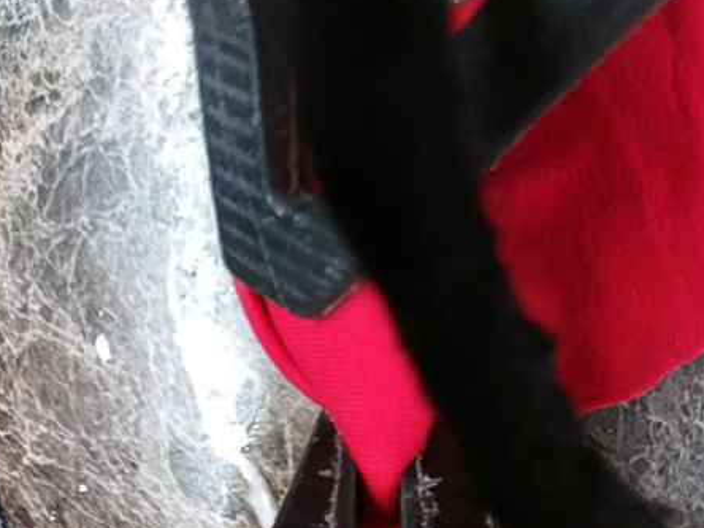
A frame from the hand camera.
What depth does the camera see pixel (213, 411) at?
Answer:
~10.2 centimeters.
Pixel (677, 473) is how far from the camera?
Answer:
~9.8 centimeters.
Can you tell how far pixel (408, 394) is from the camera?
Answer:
~7.3 centimeters.
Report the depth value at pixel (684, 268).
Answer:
~9.3 centimeters.
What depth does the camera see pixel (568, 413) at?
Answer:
~9.7 centimeters.
